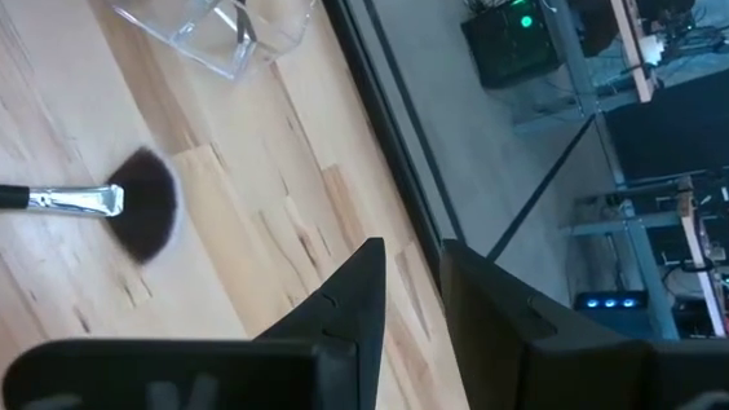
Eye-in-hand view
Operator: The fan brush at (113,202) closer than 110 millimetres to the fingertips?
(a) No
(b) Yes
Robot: a
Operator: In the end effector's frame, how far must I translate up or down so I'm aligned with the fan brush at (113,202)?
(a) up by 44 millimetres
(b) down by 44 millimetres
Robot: b
